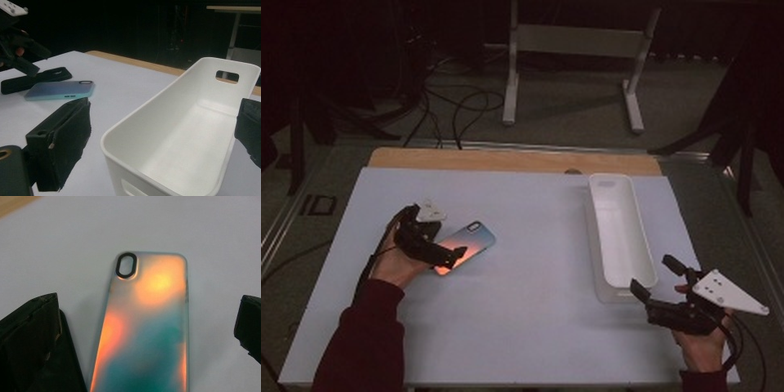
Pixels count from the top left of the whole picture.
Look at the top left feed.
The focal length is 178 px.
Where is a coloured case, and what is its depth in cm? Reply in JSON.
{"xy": [59, 90], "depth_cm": 40.9}
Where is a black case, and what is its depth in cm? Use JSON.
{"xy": [37, 80], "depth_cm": 45.9}
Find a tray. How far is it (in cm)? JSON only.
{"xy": [156, 98], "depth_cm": 21.0}
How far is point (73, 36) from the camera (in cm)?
140.8
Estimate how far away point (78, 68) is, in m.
0.556
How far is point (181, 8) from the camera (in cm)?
199.4
